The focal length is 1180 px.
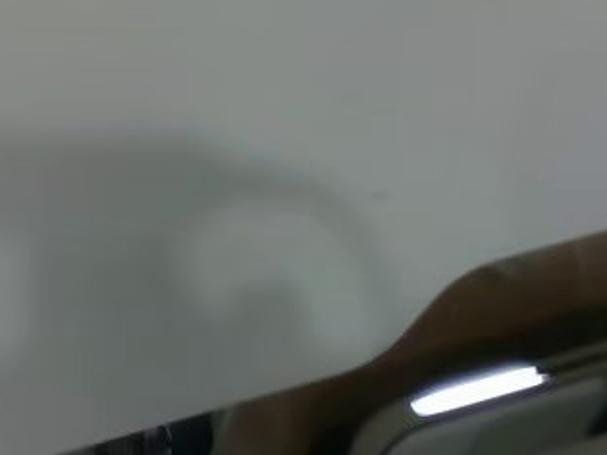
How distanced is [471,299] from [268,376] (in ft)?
3.21

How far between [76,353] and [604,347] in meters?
0.81

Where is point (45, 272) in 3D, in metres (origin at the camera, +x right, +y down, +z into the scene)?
(-0.093, 0.017, 0.429)

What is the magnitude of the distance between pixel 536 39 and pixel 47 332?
21.2 cm

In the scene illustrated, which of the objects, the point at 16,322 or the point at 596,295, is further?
the point at 596,295

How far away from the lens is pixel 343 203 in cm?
44.3

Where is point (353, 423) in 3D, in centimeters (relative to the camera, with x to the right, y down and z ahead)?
(5.8, 22.7, 135.6)

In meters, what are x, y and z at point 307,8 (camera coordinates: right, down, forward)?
(0.001, -0.079, 0.436)

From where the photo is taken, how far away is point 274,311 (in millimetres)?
442

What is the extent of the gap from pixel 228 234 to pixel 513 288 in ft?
3.31

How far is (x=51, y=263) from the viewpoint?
429mm

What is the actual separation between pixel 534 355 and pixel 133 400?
1045 millimetres

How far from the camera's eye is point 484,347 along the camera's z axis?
1410 millimetres

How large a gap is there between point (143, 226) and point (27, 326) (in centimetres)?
5.5

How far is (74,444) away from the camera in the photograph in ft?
1.42

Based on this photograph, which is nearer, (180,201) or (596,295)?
(180,201)

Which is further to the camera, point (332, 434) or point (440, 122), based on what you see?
point (332, 434)

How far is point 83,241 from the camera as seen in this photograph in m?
0.43

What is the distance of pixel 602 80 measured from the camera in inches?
17.87

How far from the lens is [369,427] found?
1091 mm

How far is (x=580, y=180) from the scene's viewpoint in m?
0.46
